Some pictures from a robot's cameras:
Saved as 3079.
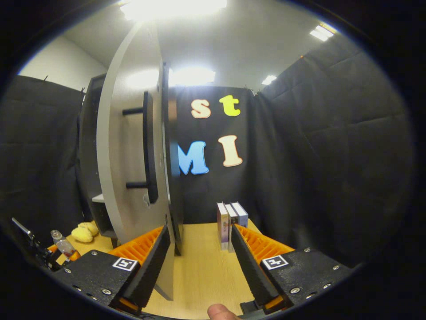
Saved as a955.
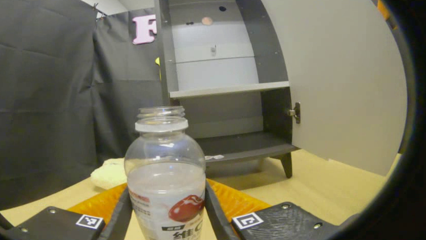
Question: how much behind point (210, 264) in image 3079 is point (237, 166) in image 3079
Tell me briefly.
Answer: 0.654 m.

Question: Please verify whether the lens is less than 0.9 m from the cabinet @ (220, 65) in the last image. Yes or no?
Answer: Yes

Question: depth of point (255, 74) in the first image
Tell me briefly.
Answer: It's roughly 2.302 m from the lens.

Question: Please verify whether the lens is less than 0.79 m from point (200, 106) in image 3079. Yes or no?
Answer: No

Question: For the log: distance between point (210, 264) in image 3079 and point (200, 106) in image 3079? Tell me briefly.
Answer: 1.244 m

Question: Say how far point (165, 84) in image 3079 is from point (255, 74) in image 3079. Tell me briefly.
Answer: Roughly 2.734 m in a straight line.

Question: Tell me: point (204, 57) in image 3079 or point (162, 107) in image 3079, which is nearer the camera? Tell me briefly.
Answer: That's point (162, 107) in image 3079.

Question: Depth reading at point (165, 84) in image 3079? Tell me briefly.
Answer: Roughly 0.398 m from the viewpoint.

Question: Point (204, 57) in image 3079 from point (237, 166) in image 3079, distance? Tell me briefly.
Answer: Just about 2.127 m.

